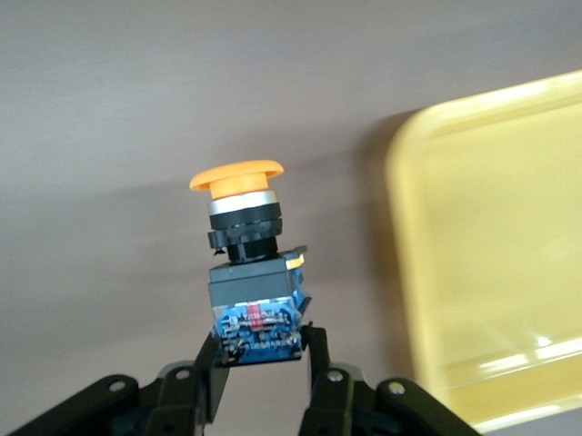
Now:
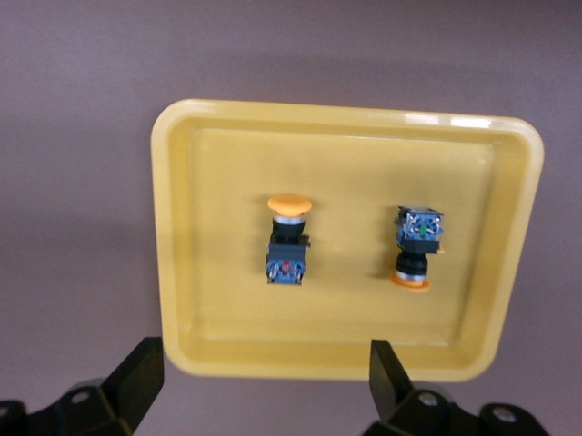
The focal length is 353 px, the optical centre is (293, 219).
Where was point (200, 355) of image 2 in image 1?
[463, 409]
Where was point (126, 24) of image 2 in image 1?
[316, 34]
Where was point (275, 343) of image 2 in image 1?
[534, 368]
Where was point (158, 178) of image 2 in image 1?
[406, 215]
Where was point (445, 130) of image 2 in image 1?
out of view
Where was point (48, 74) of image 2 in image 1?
[228, 124]
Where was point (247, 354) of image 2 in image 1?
[513, 391]
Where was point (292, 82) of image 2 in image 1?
[524, 50]
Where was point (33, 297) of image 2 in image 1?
[246, 401]
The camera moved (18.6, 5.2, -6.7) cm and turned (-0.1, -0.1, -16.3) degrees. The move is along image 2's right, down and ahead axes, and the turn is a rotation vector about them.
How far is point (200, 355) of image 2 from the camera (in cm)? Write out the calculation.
In image 1: (463, 409)
Lens distortion: small
Without the rotation = (463, 409) rotated by (0.1, 0.1, 16.3) degrees = (403, 448)
Disparity in x = 403 - 200 = 203 px
Pixels from centre = 403 - 293 = 110 px
Depth = (focal length * move right - pixels from centre * move ahead) / disparity = (353 * 18.6 - 110 * (-6.7)) / 203 = (6565.8 - (-737)) / 203 = 7302.8 / 203 = 36.0 cm
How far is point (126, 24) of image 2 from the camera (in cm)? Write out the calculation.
In image 1: (316, 34)
Lens distortion: small
Without the rotation = (316, 34) rotated by (0.1, 0.1, 16.3) degrees = (368, 47)
Disparity in x = 368 - 126 = 242 px
Pixels from centre = 368 - 293 = 75 px
Depth = (focal length * move right - pixels from centre * move ahead) / disparity = (353 * 18.6 - 75 * (-6.7)) / 242 = (6565.8 - (-502.5)) / 242 = 7068.3 / 242 = 29.2 cm
